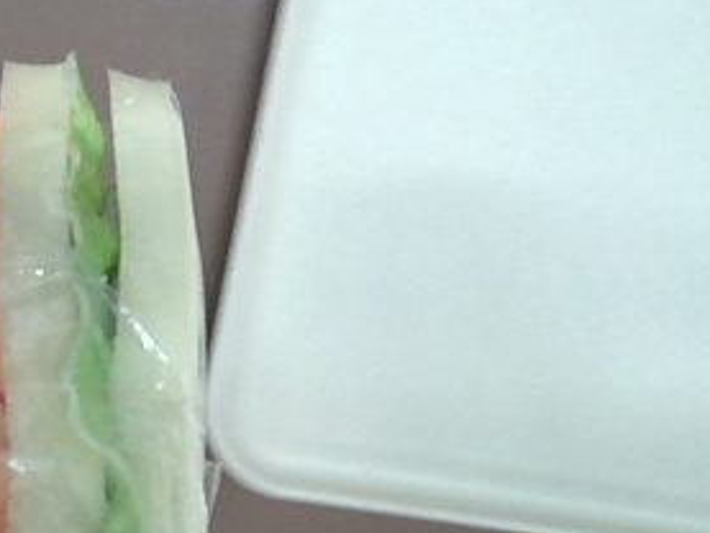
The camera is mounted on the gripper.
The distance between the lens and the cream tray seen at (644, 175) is 35.4 cm.
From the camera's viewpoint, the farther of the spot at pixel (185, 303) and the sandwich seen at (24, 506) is the spot at pixel (185, 303).
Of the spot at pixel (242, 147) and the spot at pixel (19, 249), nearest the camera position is the spot at pixel (19, 249).
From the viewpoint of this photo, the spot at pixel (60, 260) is 12.1 cm away.
